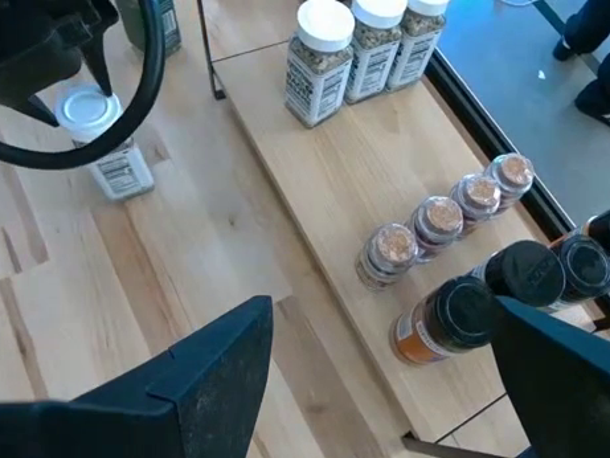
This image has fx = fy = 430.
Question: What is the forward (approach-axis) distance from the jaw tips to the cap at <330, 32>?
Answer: Roughly 10.4 inches.

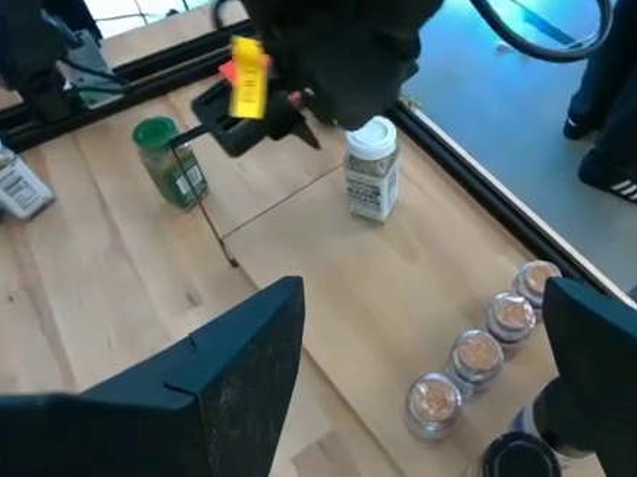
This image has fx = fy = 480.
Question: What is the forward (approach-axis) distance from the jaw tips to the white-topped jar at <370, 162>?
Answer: Roughly 12.2 inches.

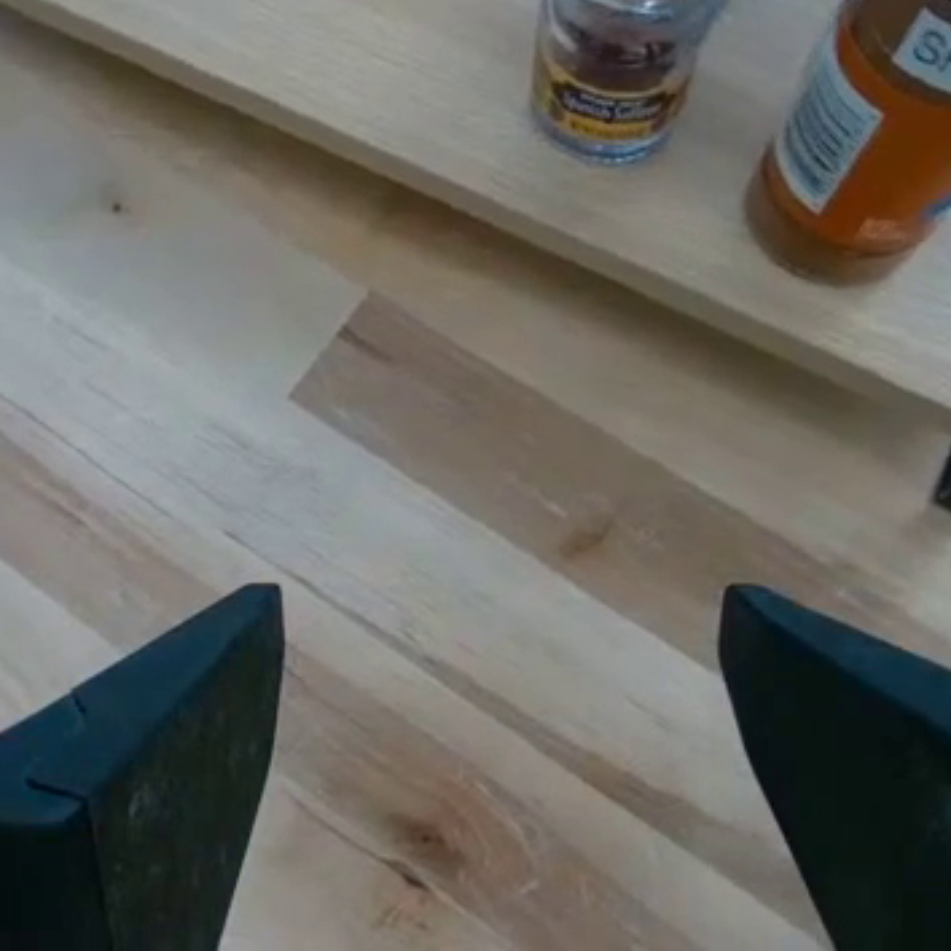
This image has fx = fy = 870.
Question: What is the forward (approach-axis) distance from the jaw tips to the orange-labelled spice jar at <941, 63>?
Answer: Roughly 2.8 inches.

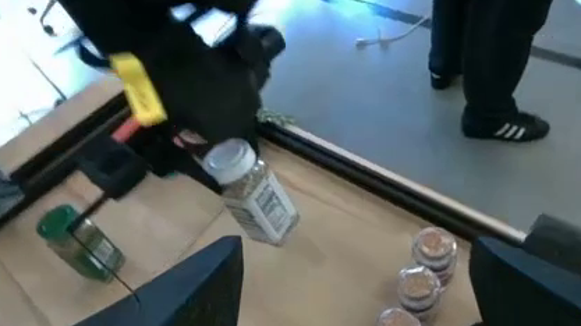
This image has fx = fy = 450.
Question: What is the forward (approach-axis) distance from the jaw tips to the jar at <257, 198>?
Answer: Roughly 10.6 inches.

